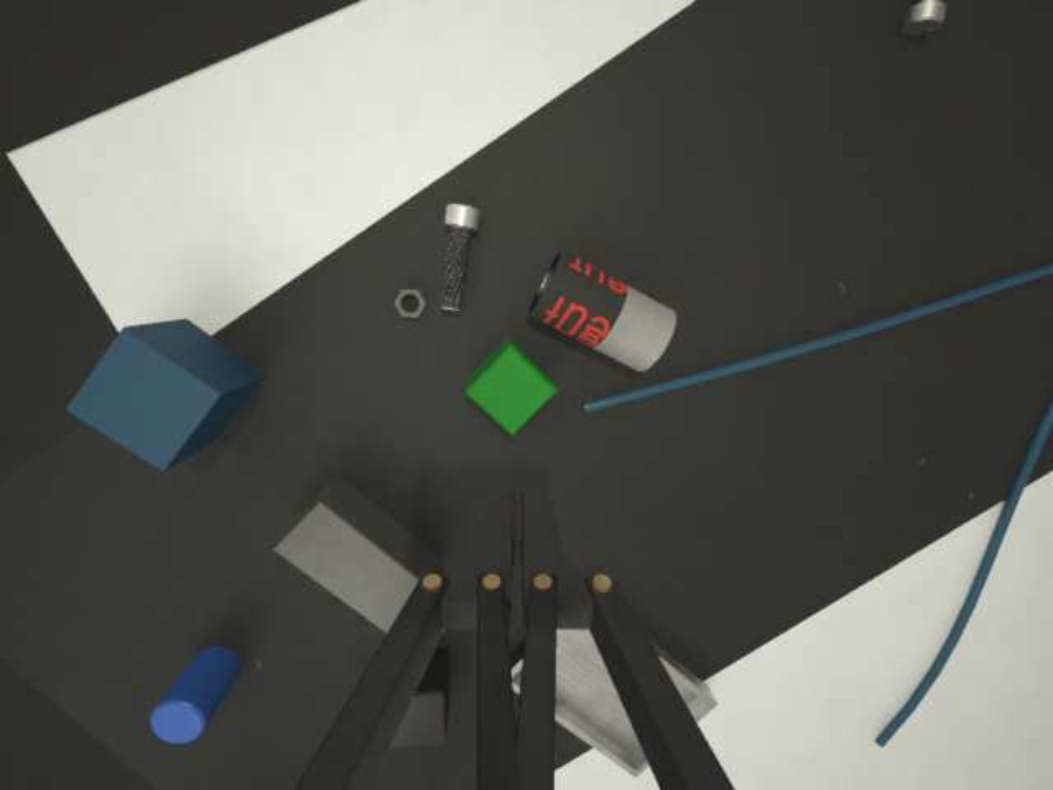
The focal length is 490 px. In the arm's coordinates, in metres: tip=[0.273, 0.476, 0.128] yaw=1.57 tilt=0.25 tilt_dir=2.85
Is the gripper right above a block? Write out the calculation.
Block: pixel (357, 553)
Where the gripper would land: (505, 422)
Offset right in the picture: about -0.072 m
Offset up in the picture: about -0.055 m
Picture right, in the arm's axes = (cos(yaw), sin(yaw)) = (cos(1.57), sin(1.57)) = (0.001, 1.000)
Picture up, in the arm's axes = (-sin(yaw), cos(yaw)) = (-1.000, 0.001)
Move = offset right * picture right + offset up * picture up = -0.072 * (0.001, 1.000) + (-0.055) * (-1.000, 0.001) = (0.055, -0.072) m
Goal = tip + move = (0.273, 0.476) + (0.055, -0.072) = (0.328, 0.404) m
Length of the move = sqrt(0.055^2 + (-0.072)^2) = 0.091 m
Lined up (within 0.02 m)? 0.091 >= 0.02, so no
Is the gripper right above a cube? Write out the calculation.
Cube: pixel (510, 387)
Where the gripper would land: (505, 422)
Offset right in the picture: about 0.001 m
Offset up in the picture: about 0.025 m
Picture right, in the arm's axes = (cos(yaw), sin(yaw)) = (cos(1.57), sin(1.57)) = (0.001, 1.000)
Picture up, in the arm's axes = (-sin(yaw), cos(yaw)) = (-1.000, 0.001)
Move = offset right * picture right + offset up * picture up = 0.001 * (0.001, 1.000) + 0.025 * (-1.000, 0.001) = (-0.025, 0.001) m
Goal = tip + move = (0.273, 0.476) + (-0.025, 0.001) = (0.248, 0.477) m
Length of the move = sqrt((-0.025)^2 + 0.001^2) = 0.025 m
Lined up (within 0.02 m)? 0.025 >= 0.02, so no
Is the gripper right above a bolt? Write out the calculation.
Bolt: pixel (458, 250)
Where the gripper would land: (505, 422)
Offset right in the picture: about -0.023 m
Offset up in the picture: about 0.085 m
Picture right, in the arm's axes = (cos(yaw), sin(yaw)) = (cos(1.57), sin(1.57)) = (0.001, 1.000)
Picture up, in the arm's axes = (-sin(yaw), cos(yaw)) = (-1.000, 0.001)
Move = offset right * picture right + offset up * picture up = -0.023 * (0.001, 1.000) + 0.085 * (-1.000, 0.001) = (-0.085, -0.023) m
Goal = tip + move = (0.273, 0.476) + (-0.085, -0.023) = (0.188, 0.453) m
Length of the move = sqrt((-0.085)^2 + (-0.023)^2) = 0.088 m
Lined up (within 0.02 m)? 0.088 >= 0.02, so no
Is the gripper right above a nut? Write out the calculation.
Nut: pixel (400, 303)
Where the gripper would land: (505, 422)
Offset right in the picture: about -0.050 m
Offset up in the picture: about 0.061 m
Picture right, in the arm's axes = (cos(yaw), sin(yaw)) = (cos(1.57), sin(1.57)) = (0.001, 1.000)
Picture up, in the arm's axes = (-sin(yaw), cos(yaw)) = (-1.000, 0.001)
Move = offset right * picture right + offset up * picture up = -0.050 * (0.001, 1.000) + 0.061 * (-1.000, 0.001) = (-0.061, -0.050) m
Goal = tip + move = (0.273, 0.476) + (-0.061, -0.050) = (0.212, 0.426) m
Length of the move = sqrt((-0.061)^2 + (-0.050)^2) = 0.079 m
Lined up (within 0.02 m)? 0.079 >= 0.02, so no
